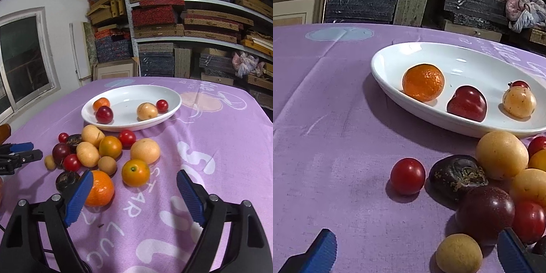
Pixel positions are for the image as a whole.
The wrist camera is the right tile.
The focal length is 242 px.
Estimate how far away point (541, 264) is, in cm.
8.1
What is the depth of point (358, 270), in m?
0.137
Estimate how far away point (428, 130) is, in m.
0.250
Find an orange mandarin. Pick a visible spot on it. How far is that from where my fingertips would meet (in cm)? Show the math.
Where the fingertips would meet: at (416, 229), depth ≈ 13.1 cm
Orange mandarin: at (423, 83), depth ≈ 24.5 cm
Forward = object depth - fingertip depth = 24.5 - 13.1 = 11.4 cm
Right of the fingertips ≈ 0.7 cm
Down from the fingertips ≈ -12.4 cm
Distance = √(forward² + right² + down²) = √(11.4² + 0.7² + (-12.4)²) = 16.9 cm
